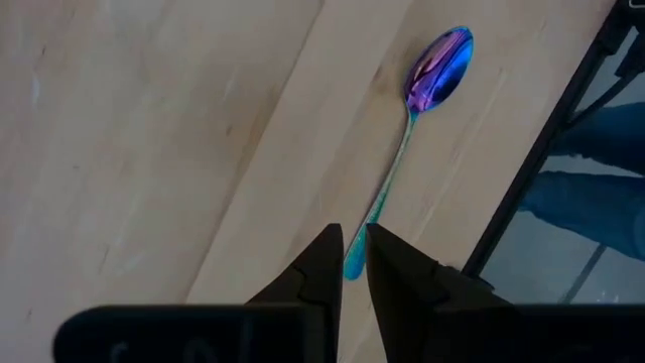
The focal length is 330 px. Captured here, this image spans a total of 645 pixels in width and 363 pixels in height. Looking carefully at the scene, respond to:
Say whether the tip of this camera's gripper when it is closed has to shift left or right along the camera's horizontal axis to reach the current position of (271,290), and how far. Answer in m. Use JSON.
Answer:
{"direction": "left", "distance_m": 0.020}

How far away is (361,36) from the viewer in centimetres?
18.9

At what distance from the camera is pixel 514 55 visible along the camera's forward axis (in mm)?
228

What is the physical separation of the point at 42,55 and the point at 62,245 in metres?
0.095

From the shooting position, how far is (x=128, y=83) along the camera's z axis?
15.9 centimetres

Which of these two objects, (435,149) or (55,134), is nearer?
(55,134)

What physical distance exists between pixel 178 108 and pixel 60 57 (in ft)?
0.174

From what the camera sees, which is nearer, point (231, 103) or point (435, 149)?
point (231, 103)

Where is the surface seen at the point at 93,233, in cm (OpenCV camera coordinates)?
(-12.5, 2.6, 17.4)

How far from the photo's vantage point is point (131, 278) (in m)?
0.188

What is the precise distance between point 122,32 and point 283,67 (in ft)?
0.257

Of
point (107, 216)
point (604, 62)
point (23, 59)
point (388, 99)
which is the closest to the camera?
point (23, 59)

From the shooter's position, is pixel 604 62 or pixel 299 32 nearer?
pixel 299 32

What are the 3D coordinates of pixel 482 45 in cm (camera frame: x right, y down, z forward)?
(10.6, -9.3, 21.7)

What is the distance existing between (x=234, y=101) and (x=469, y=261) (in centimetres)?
22.7

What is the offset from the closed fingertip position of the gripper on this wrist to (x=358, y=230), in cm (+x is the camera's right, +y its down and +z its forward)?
(1.3, 1.3, 12.0)

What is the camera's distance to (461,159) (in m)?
0.240

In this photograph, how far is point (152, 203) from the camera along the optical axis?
0.590ft

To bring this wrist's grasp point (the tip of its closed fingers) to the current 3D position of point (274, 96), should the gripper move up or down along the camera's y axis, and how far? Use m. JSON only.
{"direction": "up", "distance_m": 0.069}

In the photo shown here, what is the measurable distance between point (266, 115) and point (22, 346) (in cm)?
18.6

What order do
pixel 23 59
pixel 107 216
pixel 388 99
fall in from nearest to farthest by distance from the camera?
pixel 23 59
pixel 107 216
pixel 388 99

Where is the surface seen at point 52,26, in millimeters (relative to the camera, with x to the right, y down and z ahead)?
(-121, -71, 144)

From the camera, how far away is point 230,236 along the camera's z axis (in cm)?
20.0

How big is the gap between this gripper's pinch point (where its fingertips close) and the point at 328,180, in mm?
103

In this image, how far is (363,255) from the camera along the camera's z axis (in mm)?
237

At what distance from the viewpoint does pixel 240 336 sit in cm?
3.5

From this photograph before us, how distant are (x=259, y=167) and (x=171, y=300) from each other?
9.9 cm
